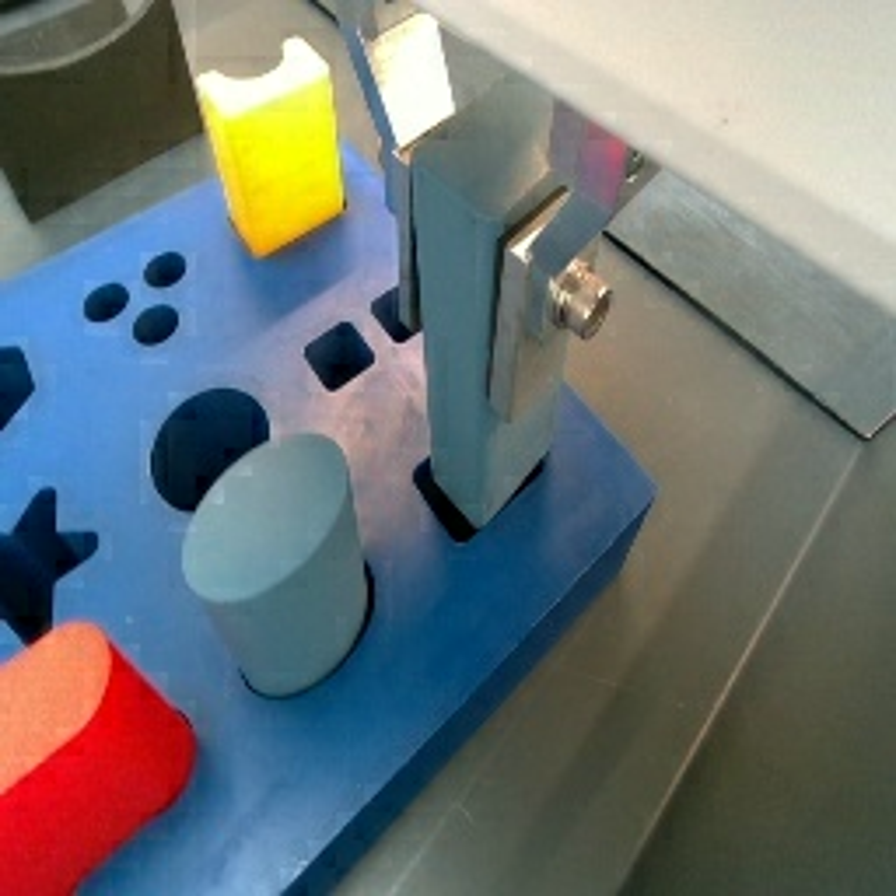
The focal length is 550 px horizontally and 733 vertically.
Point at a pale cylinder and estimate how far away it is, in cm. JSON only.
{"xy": [274, 565], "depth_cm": 12.7}
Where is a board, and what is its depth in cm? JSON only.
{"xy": [526, 565], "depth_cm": 18.3}
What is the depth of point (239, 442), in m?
0.23
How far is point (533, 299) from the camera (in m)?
0.12
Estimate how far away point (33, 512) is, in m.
0.19
